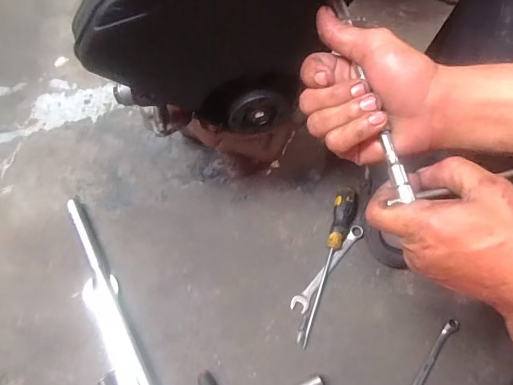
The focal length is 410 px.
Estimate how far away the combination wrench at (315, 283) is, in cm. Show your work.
Edge pixels: (361, 226), (292, 310)
Real size parallel to the image plane ≈ 15.9 cm
Apparent size = √((361 − 292)² + (310 − 226)²) = 109 px
Depth = focal length × real size / apparent size = 410 × 15.9 / 109 = 59.8 cm
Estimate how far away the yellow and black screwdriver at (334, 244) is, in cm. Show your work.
Edge pixels: (346, 188), (305, 348)
Real size parallel to the image plane ≈ 23.8 cm
Apparent size = √((346 − 305)² + (348 − 188)²) = 165 px
Depth = focal length × real size / apparent size = 410 × 23.8 / 165 = 59.1 cm
